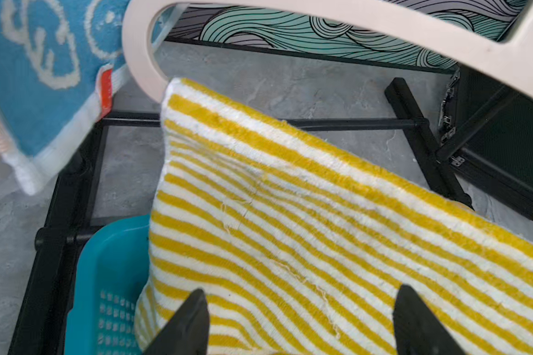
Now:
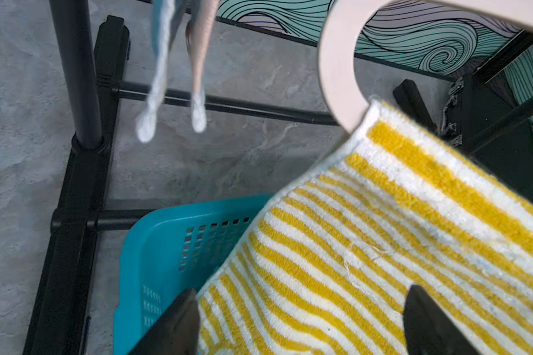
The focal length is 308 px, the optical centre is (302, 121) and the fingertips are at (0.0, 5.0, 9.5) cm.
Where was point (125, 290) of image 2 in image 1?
[79, 294]
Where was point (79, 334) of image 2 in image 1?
[56, 340]
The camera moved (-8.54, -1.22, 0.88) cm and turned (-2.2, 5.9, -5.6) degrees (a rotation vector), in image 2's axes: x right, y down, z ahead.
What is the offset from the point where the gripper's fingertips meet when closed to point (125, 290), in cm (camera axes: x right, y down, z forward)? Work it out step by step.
In image 1: (79, 294)
Lens distortion: small
With the camera's turn undone = (79, 294) rotated by (2.2, -5.9, 5.6) degrees = (15, 268)
Disparity in x = 15 - 125 = -110 px
Pixels from centre = 15 - 302 = -287 px
Depth = (focal length * move right - pixels from centre * move ahead) / disparity = (308 * (-8.54) - (-287) * 0.88) / (-110) = (-2630.32 - (-252.56)) / (-110) = -2377.76 / (-110) = 21.6 cm
Right of the camera ~ -12.4 cm
Down from the camera ~ 11.1 cm
Offset = (right, down, depth) - fingertips = (-12.4, 11.1, 21.6) - (0.0, 5.0, 9.5) = (-12.4, 6.1, 12.1) cm
Between the fingers? no
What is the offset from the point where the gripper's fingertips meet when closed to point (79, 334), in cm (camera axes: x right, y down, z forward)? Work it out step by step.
In image 1: (56, 340)
Lens distortion: small
With the camera's turn undone = (56, 340) rotated by (2.2, -5.9, 5.6) degrees = (-15, 315)
Disparity in x = -15 - 79 = -94 px
Pixels from centre = -15 - 302 = -317 px
Depth = (focal length * move right - pixels from centre * move ahead) / disparity = (308 * (-8.54) - (-317) * 0.88) / (-94) = (-2630.32 - (-278.96)) / (-94) = -2351.36 / (-94) = 25.0 cm
Right of the camera ~ -18.1 cm
Down from the camera ~ 16.2 cm
Offset = (right, down, depth) - fingertips = (-18.1, 16.2, 25.0) - (0.0, 5.0, 9.5) = (-18.1, 11.2, 15.5) cm
Between the fingers? no
